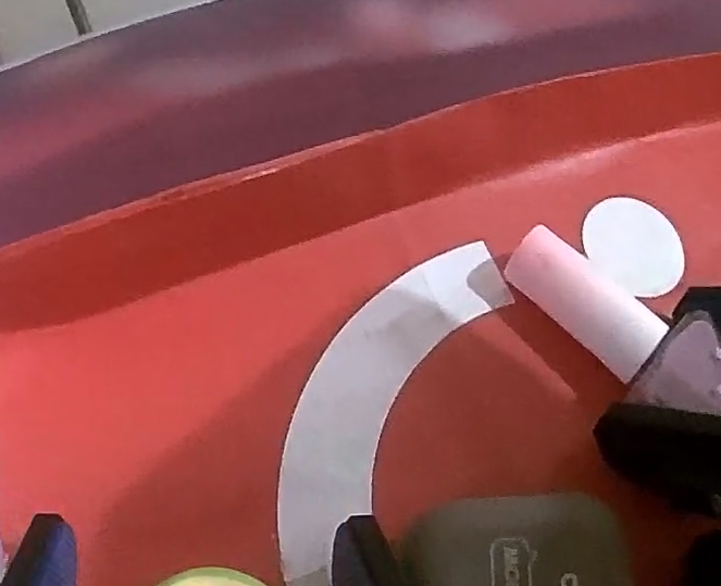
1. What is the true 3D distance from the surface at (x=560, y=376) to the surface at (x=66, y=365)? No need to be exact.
5 inches.
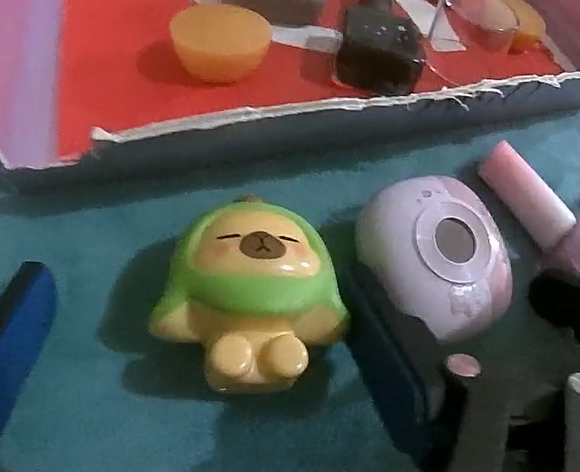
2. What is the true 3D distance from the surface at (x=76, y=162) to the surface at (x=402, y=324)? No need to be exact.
3 inches.
